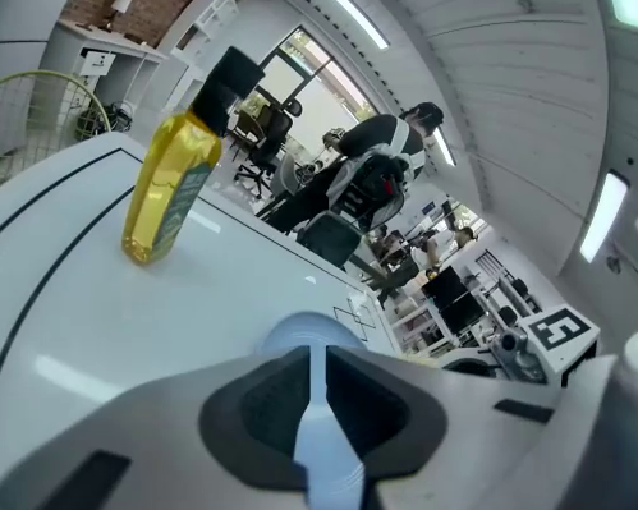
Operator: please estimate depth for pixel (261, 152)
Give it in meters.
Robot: From the lens, pixel (261, 152) is about 2.127 m away.
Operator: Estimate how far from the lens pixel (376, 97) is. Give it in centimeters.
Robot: The estimated depth of pixel (376, 97) from the camera is 334.2 cm.
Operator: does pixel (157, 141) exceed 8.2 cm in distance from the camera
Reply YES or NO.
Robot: YES
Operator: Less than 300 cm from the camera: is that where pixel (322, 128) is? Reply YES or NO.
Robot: NO
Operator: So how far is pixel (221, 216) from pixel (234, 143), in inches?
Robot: Pixel (234, 143) lies at a distance from pixel (221, 216) of about 130.7 in.
